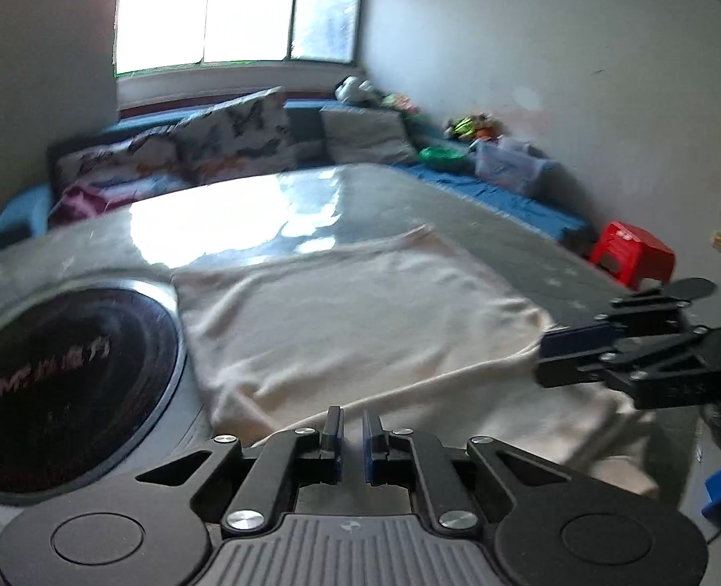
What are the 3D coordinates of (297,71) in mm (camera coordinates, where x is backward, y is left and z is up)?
(-2391, 466, 1717)

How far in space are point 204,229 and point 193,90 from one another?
2.28 meters

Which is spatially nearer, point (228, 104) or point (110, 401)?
point (110, 401)

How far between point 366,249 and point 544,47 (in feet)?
7.01

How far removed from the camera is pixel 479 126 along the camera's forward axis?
2.01 m

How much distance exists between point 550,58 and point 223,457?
2340 millimetres

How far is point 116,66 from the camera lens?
1.65 metres

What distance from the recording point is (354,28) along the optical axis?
2.54 m

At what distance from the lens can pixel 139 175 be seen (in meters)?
1.35

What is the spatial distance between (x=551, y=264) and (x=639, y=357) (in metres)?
0.26

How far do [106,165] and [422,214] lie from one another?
149.3 centimetres

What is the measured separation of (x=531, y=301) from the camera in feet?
0.97

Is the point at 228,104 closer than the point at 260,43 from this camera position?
Yes

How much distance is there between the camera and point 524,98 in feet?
5.91

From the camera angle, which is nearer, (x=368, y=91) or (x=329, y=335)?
(x=329, y=335)

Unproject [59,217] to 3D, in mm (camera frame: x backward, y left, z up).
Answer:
(-987, 1116, 318)

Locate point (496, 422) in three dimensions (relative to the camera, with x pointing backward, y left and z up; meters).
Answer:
(-0.183, -0.076, -0.071)

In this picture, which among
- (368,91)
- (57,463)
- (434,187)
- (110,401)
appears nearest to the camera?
(57,463)

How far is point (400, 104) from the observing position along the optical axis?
7.558 feet

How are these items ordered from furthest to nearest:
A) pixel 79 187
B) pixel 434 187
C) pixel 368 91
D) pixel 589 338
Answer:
1. pixel 368 91
2. pixel 79 187
3. pixel 434 187
4. pixel 589 338

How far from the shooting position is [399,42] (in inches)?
91.26

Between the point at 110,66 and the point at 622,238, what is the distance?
243.0 cm

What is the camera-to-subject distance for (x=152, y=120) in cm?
141.9
